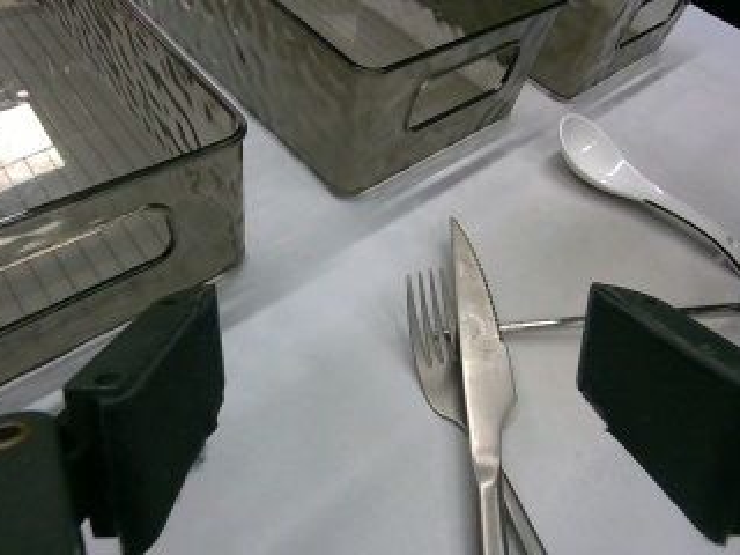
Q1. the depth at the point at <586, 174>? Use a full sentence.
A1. The distance from the camera to the point at <586, 174> is 11.4 inches.

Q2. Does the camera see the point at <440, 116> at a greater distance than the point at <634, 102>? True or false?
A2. false

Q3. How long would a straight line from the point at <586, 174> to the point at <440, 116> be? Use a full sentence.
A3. Between the point at <586, 174> and the point at <440, 116>, the distance is 3.7 inches.

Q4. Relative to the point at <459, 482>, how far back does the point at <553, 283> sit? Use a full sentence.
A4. The difference in camera distance, the point at <553, 283> minus the point at <459, 482>, is 2.6 inches.

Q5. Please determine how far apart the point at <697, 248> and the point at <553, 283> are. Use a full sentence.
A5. The distance from the point at <697, 248> to the point at <553, 283> is 4.0 inches.

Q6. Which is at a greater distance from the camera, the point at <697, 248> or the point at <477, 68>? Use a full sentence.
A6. Between the point at <477, 68> and the point at <697, 248>, the one that lies farther from the camera is the point at <477, 68>.

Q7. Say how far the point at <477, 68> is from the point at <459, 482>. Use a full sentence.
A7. The segment joining the point at <477, 68> and the point at <459, 482> has a length of 10.4 inches.

